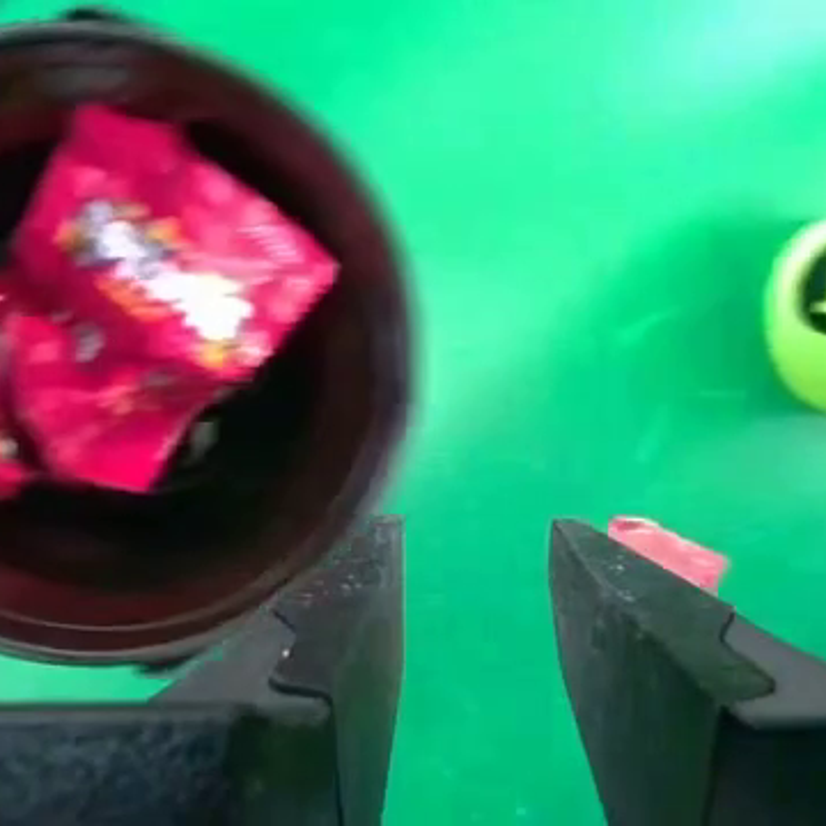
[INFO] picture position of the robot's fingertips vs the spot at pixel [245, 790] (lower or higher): higher
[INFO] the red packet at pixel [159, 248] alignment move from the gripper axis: 8.6 cm to the left, 2.8 cm up
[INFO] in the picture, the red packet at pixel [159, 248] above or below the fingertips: above
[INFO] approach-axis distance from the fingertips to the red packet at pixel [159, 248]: 12.8 cm
